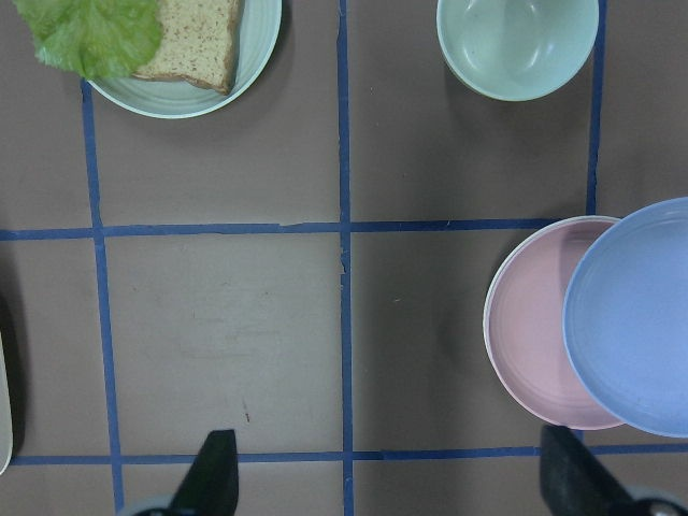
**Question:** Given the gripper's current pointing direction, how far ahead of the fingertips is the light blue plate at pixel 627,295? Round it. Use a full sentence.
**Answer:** For the fingertips to be even with the light blue plate at pixel 627,295, the arm must advance 32 cm.

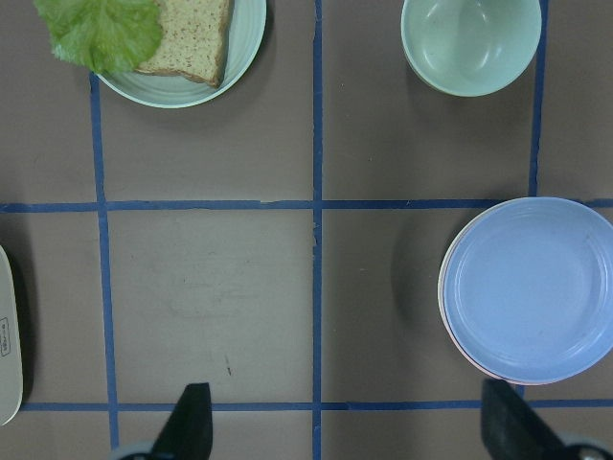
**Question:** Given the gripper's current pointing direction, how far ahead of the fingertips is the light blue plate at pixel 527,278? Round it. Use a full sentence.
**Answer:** For the fingertips to be even with the light blue plate at pixel 527,278, the arm must advance 34 cm.

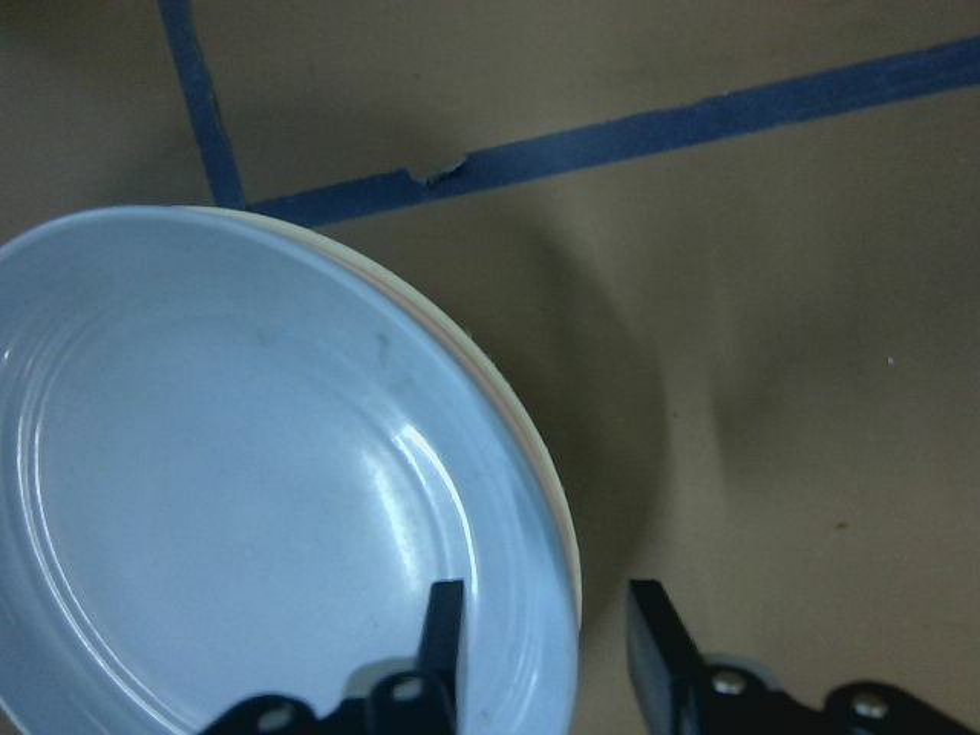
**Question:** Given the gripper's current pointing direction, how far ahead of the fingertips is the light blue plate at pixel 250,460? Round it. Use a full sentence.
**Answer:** For the fingertips to be even with the light blue plate at pixel 250,460, the arm must advance 5 cm.

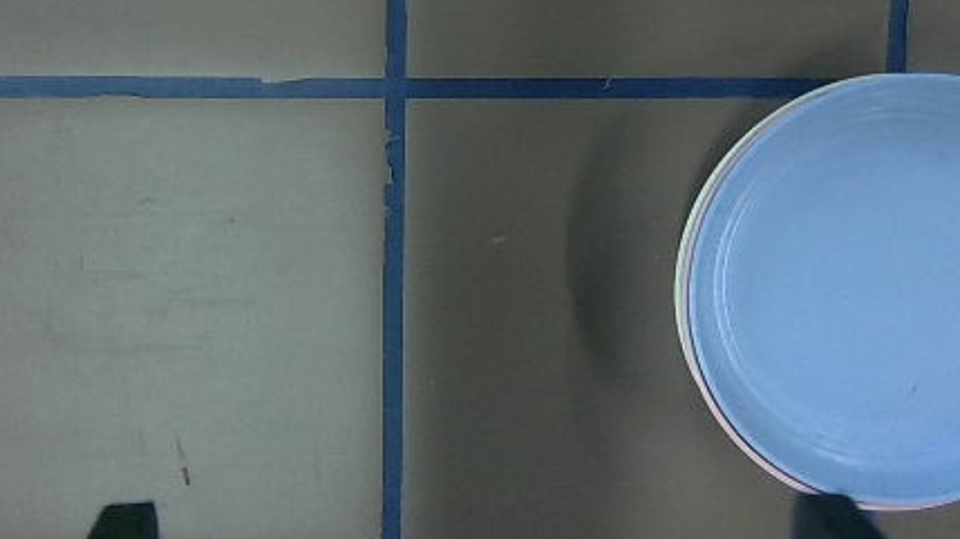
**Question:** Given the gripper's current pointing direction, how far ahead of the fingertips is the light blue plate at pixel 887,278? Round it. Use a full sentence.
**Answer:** For the fingertips to be even with the light blue plate at pixel 887,278, the arm must advance 34 cm.

